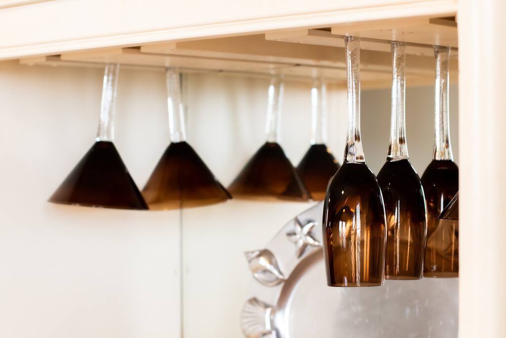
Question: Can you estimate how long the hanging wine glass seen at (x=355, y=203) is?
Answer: 20.2 centimetres

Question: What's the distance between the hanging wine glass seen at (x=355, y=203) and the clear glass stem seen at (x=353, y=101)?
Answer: 8.8 centimetres

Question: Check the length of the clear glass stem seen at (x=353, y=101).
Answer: 10.5 centimetres

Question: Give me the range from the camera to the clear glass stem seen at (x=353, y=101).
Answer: 86.2 centimetres

